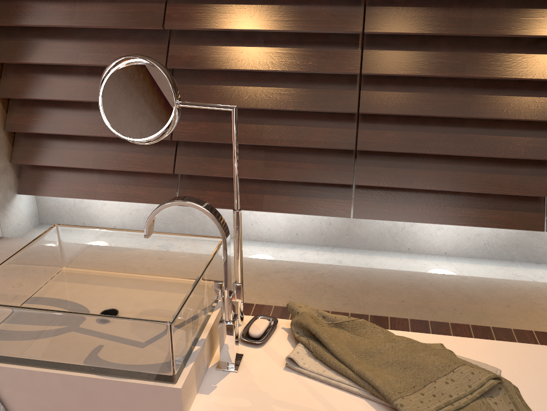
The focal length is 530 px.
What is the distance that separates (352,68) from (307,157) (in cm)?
53

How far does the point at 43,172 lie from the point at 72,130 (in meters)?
0.38

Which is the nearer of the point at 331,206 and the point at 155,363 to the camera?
the point at 155,363

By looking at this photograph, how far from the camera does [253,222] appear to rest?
315cm

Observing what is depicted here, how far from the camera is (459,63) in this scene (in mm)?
2492

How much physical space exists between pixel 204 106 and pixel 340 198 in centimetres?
188

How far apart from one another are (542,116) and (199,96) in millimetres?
1686

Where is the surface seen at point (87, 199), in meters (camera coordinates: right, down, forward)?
(-1.14, -0.04, 3.30)

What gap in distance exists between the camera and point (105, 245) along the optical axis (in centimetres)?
124

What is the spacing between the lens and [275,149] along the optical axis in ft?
9.39

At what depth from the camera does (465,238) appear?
9.71ft

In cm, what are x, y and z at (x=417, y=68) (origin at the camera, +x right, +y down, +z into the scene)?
(68, -65, 252)

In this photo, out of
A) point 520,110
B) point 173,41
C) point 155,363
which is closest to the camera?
point 155,363

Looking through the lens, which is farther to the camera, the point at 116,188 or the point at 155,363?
the point at 116,188

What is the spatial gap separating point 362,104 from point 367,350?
5.81 ft

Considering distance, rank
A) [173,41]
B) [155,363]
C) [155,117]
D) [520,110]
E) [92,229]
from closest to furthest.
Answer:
[155,363] < [155,117] < [92,229] < [520,110] < [173,41]

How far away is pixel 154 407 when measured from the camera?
94 centimetres

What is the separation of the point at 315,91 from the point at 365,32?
0.37m

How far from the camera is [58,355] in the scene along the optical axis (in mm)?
944

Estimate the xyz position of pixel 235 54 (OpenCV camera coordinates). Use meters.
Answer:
(-0.19, -0.76, 2.67)

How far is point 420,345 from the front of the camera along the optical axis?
1091mm

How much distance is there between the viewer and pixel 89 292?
3.87ft

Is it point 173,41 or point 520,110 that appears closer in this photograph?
point 520,110
